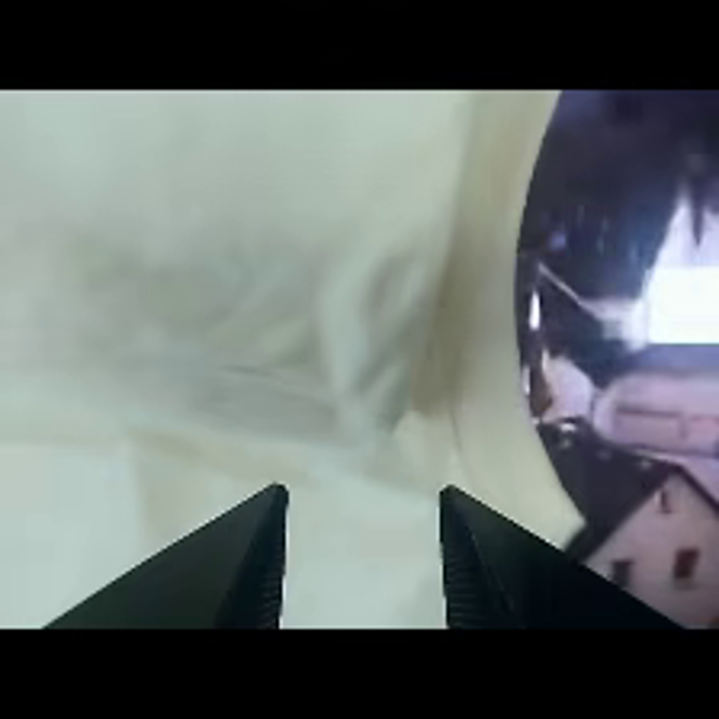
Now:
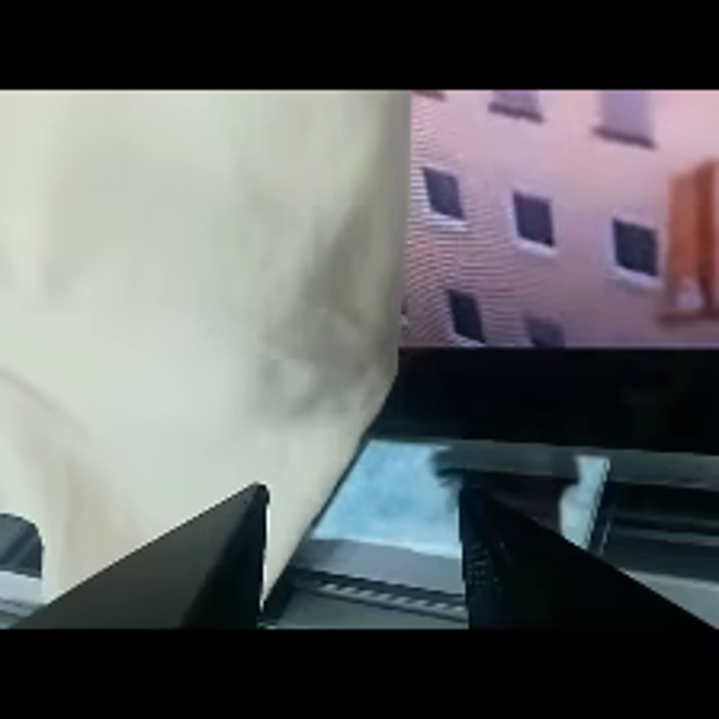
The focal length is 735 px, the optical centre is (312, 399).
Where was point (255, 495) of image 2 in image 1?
on the gripper
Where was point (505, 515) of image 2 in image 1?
on the gripper
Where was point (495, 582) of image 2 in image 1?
on the gripper
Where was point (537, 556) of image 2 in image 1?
on the gripper
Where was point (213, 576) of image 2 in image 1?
on the gripper
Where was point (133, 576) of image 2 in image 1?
on the gripper
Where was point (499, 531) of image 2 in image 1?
on the gripper
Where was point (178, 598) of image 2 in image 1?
on the gripper
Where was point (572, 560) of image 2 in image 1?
on the gripper
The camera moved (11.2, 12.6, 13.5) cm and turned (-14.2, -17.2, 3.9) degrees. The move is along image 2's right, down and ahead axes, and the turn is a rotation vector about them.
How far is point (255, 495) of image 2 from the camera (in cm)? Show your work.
Match in image 1: it moves with the camera, so can't triangulate
Estimated depth ≈ 15.8 cm
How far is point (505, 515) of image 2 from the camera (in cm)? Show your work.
Match in image 1: it moves with the camera, so can't triangulate
Estimated depth ≈ 14.6 cm
